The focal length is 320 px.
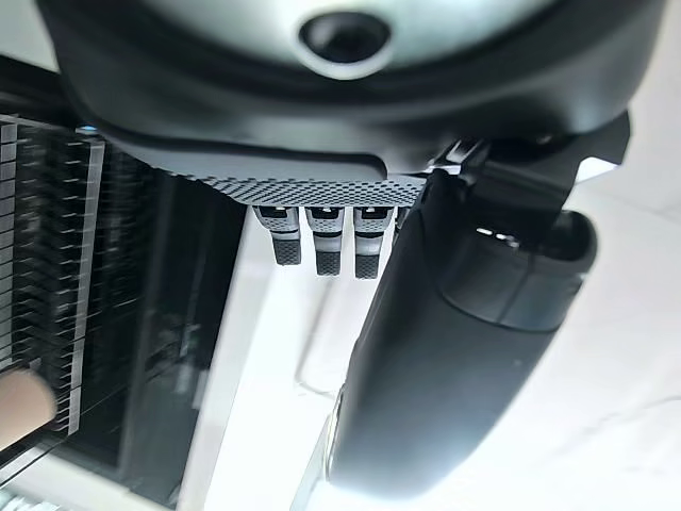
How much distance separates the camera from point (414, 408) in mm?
75

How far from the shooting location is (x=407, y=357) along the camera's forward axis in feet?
0.230

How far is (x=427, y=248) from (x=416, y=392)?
3.4 cm

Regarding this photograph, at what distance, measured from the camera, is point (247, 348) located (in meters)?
0.392

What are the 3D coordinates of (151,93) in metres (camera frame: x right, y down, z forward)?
(-0.032, -0.027, 0.050)

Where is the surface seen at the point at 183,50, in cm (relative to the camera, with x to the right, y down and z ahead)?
(-2.5, -3.1, 4.6)

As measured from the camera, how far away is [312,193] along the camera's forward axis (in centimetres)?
9.8

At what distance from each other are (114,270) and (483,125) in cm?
50.5

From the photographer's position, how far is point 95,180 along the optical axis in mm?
395

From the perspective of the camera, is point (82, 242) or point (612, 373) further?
point (612, 373)

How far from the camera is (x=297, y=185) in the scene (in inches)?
3.63

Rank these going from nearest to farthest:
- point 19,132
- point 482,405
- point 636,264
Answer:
point 482,405
point 19,132
point 636,264

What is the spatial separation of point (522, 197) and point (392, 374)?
4.6cm

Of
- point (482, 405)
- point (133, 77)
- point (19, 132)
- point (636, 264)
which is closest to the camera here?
point (133, 77)

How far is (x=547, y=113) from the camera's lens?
0.051 m

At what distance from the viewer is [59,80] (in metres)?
0.358

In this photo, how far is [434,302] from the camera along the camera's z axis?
2.47 inches

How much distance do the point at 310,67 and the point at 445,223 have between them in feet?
0.112

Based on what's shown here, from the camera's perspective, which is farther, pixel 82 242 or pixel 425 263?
pixel 82 242

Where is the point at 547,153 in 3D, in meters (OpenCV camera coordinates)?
(0.033, -0.019, 0.055)

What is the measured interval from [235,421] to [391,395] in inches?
17.26
